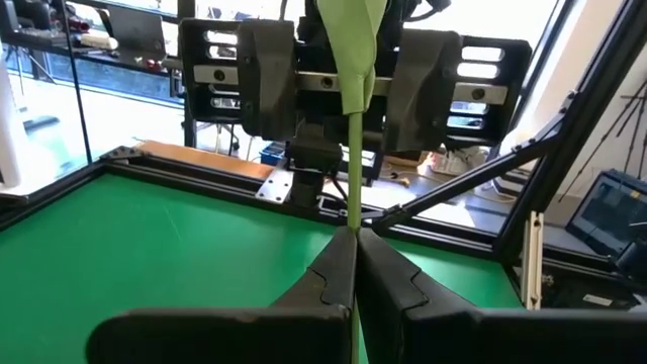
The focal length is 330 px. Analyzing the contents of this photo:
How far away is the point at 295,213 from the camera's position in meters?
0.581

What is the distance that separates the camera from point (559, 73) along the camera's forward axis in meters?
2.638

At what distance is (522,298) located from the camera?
497mm

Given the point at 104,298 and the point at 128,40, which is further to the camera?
the point at 128,40

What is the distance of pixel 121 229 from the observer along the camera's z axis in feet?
1.554

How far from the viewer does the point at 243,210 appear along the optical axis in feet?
1.874

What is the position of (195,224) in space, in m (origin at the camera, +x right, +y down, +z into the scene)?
(-0.205, 0.061, 0.513)

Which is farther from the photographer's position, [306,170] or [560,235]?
[560,235]

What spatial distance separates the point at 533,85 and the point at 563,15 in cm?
56.2

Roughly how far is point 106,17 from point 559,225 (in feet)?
12.177

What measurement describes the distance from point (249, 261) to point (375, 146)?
0.337 metres

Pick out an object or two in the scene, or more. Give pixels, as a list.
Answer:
- bare stem [353,218]

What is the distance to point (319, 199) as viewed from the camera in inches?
23.36

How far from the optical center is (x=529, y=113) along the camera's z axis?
2.879 m

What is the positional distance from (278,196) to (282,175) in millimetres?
85

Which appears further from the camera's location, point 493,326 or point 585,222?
point 585,222

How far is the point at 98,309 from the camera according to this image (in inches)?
13.86

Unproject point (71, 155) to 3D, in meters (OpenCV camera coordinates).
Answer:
(-1.899, -0.229, 2.413)
